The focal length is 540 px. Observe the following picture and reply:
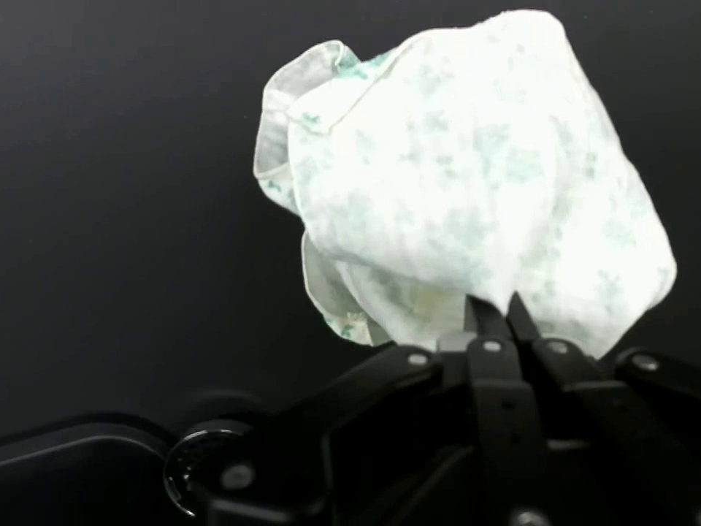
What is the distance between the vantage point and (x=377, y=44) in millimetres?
375

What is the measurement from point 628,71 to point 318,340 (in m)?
0.317

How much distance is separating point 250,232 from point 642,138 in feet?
1.020

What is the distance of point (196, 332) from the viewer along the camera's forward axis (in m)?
0.438

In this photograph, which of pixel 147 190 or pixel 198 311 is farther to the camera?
pixel 198 311

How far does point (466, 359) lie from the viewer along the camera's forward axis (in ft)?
0.396

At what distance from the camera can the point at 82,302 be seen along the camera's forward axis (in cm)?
42.8

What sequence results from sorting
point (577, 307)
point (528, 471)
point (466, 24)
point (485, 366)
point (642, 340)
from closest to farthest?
1. point (528, 471)
2. point (485, 366)
3. point (577, 307)
4. point (466, 24)
5. point (642, 340)

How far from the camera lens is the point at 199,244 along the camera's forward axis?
41.6 cm

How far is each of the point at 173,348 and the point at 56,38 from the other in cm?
23.3

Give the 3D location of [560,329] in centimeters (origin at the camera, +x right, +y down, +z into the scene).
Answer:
(6.7, 2.1, 16.5)

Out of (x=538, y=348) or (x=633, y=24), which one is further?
(x=633, y=24)

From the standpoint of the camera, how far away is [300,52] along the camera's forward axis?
1.235ft

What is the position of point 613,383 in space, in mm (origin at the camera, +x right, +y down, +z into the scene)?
(52, 24, 102)

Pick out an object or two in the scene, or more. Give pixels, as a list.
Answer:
- cloth [455, 176]

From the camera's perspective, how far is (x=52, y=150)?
1.286ft

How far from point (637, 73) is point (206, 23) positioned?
1.019 feet

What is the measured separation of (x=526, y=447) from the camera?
0.084 metres
